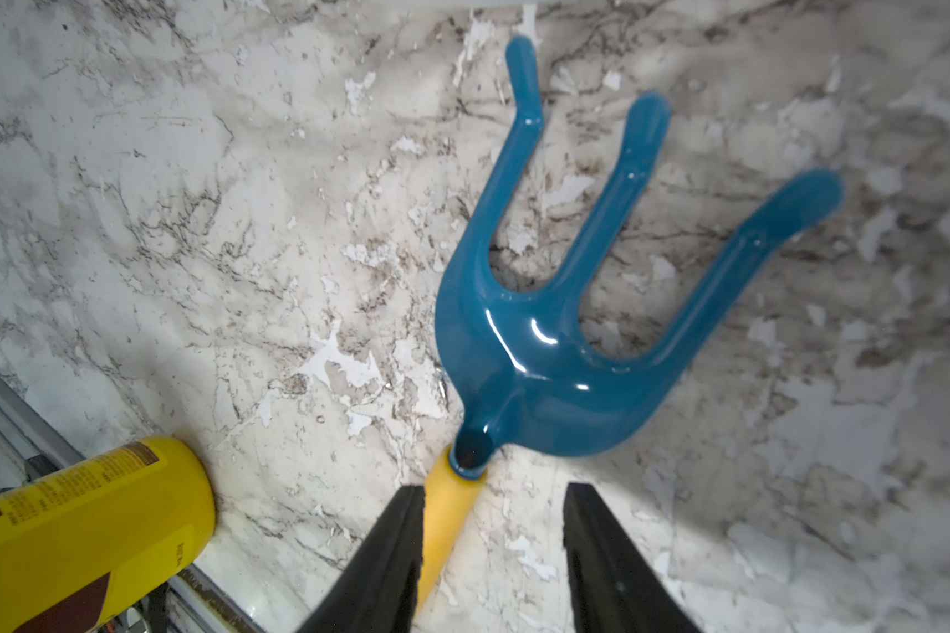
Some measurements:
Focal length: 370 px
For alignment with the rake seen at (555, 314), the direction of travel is right.
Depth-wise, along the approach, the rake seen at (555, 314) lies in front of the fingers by 3.1 cm.
